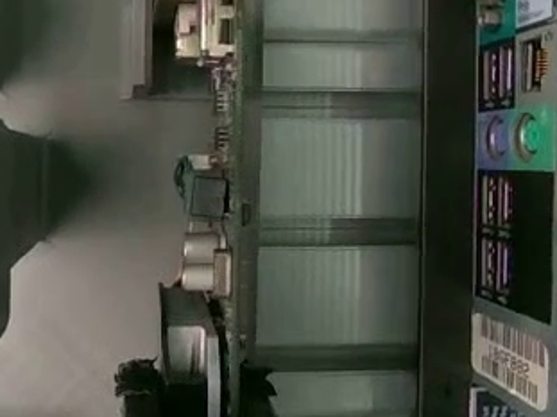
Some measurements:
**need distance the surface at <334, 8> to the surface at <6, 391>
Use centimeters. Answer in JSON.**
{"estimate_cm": 15.2}

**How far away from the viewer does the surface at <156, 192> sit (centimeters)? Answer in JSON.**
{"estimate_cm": 20.6}

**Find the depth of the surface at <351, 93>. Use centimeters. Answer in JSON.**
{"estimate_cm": 22.1}

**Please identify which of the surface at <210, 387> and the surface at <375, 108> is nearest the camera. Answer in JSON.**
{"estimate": "surface at <210, 387>"}

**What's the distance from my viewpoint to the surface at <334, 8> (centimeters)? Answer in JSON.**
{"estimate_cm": 21.8}

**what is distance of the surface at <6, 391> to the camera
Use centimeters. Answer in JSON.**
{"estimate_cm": 20.1}

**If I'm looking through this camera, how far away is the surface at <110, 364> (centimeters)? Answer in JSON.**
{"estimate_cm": 20.7}

